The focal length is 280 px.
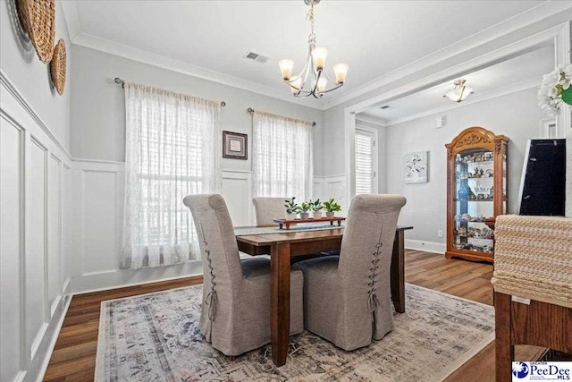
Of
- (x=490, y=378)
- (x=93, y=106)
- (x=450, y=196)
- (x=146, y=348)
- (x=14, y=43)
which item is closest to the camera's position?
(x=14, y=43)

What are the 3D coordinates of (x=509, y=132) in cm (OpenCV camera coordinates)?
(329, -85, 410)

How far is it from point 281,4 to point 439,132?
380cm

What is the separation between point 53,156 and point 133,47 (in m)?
1.76

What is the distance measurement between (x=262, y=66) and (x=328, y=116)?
1.66m

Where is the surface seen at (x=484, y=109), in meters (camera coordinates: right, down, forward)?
(3.11, -1.27, 4.37)

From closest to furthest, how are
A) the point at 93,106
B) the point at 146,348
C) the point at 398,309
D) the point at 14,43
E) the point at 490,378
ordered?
the point at 14,43, the point at 490,378, the point at 146,348, the point at 398,309, the point at 93,106

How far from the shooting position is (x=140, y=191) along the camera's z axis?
307 centimetres

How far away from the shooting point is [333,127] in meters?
4.64

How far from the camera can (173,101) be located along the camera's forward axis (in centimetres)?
333

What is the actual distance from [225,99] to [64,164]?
6.66 ft

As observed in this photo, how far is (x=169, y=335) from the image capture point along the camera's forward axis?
1.95 metres

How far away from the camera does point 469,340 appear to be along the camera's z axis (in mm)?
1860

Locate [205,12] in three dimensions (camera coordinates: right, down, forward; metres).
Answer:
(-0.71, -1.58, 2.47)

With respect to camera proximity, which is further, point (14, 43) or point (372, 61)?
point (372, 61)

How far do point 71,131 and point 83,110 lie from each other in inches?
10.1

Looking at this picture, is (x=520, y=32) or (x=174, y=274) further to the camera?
(x=174, y=274)

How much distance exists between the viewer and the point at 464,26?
2648 millimetres

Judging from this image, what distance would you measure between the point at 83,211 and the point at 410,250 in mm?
4984

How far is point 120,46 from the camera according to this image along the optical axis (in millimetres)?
3025

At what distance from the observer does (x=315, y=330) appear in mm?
1911

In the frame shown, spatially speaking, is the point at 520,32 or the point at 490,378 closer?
the point at 490,378

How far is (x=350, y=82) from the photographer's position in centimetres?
396
